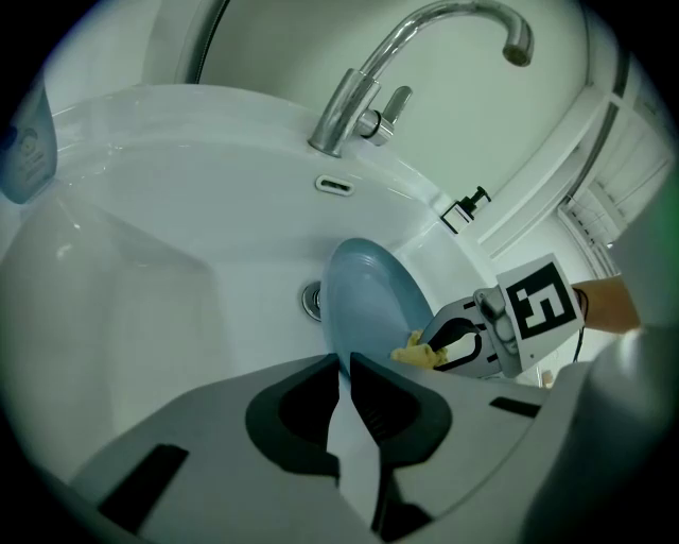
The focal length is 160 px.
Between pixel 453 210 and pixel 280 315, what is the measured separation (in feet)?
1.558

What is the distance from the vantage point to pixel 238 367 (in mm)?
138

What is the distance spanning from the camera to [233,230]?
159mm

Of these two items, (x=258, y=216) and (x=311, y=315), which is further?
(x=311, y=315)

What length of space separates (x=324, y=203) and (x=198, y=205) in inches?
5.56

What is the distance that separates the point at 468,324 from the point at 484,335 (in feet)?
0.076

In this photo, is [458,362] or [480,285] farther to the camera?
[480,285]

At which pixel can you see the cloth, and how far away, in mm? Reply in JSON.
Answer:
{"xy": [416, 353], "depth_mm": 166}

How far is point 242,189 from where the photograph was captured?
0.134 m

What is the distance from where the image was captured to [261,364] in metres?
0.153

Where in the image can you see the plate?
(366, 303)

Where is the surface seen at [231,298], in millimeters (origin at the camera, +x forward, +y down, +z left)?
(167, 29, 131)

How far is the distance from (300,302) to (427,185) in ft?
1.459

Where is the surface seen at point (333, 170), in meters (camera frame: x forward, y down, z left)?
(0.167, -0.119, 0.010)

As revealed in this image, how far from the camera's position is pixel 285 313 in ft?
0.646

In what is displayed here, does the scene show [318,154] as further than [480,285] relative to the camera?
No

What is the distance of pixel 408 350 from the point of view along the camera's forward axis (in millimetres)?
170

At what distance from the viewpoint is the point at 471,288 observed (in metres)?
0.308

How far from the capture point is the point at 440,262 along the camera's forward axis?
1.148 feet

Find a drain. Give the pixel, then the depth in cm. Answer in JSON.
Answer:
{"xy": [312, 300], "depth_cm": 22.2}
